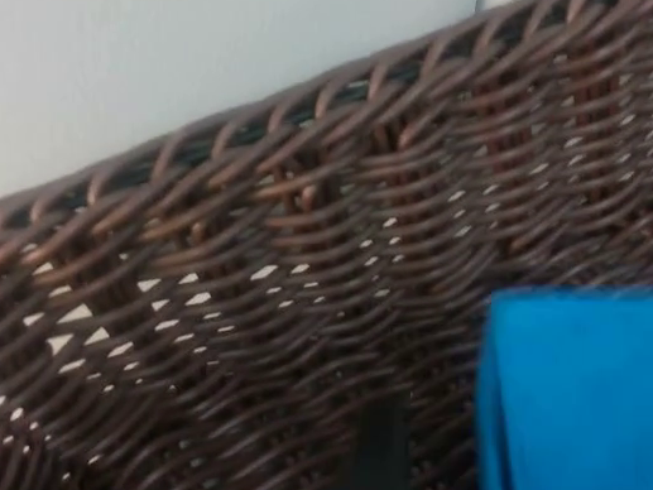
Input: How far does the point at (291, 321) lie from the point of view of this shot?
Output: 18.3 centimetres
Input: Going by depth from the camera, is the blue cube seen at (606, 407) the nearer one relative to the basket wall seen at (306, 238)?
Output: yep
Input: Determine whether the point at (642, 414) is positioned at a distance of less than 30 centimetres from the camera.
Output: yep
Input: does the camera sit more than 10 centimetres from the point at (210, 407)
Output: yep
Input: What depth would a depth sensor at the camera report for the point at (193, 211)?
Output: 15.2 centimetres
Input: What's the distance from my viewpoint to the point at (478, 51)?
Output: 16.0 centimetres
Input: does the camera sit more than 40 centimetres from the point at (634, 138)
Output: nope
